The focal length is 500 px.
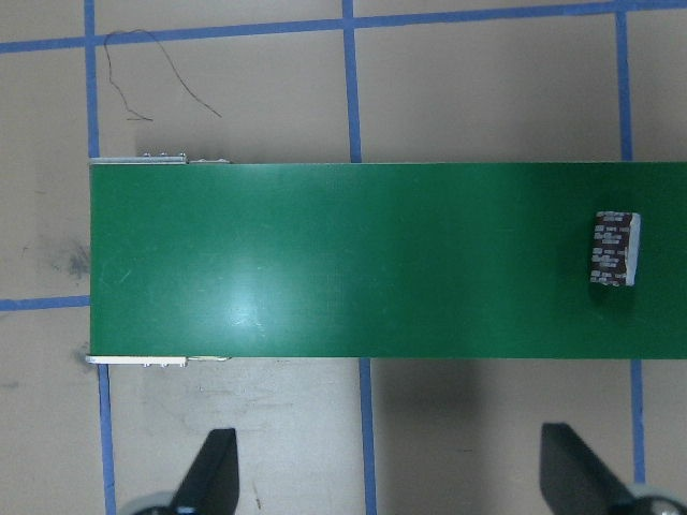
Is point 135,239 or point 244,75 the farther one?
point 244,75

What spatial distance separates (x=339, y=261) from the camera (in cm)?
38.7

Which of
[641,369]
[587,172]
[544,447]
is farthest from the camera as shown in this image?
[641,369]

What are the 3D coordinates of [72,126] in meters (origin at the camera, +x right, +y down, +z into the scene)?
(-0.257, -0.122, 0.461)

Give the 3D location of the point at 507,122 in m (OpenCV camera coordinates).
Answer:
(0.144, -0.121, 0.449)

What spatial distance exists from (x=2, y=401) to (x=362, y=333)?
352mm

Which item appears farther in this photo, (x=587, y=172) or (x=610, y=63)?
(x=610, y=63)

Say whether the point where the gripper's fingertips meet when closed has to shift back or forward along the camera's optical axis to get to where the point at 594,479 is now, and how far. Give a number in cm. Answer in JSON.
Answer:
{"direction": "back", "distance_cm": 4.6}

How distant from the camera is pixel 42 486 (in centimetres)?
46.1

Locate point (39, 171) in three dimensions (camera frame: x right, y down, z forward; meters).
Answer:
(-0.289, -0.080, 0.462)

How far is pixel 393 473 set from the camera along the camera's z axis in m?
0.451

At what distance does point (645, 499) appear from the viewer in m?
0.105

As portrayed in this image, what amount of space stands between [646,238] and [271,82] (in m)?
0.343

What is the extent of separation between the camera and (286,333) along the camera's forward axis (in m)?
0.386

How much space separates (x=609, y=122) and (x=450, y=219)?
0.625 ft

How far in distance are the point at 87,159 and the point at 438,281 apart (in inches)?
13.37

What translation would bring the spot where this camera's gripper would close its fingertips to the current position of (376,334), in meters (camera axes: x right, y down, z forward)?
(0.010, 0.002, 0.224)

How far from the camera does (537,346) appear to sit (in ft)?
1.255

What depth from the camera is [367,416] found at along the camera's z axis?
451 mm

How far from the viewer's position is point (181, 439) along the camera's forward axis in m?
0.457

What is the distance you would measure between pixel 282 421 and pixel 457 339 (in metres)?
0.182

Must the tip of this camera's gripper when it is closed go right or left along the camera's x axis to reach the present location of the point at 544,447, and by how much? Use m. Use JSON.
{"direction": "right", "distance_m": 0.045}

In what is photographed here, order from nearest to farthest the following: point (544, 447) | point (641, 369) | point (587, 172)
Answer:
point (544, 447) < point (587, 172) < point (641, 369)

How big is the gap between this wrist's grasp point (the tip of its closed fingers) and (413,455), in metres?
0.318

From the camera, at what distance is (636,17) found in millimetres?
445

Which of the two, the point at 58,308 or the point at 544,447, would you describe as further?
the point at 58,308

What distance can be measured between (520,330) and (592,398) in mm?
127
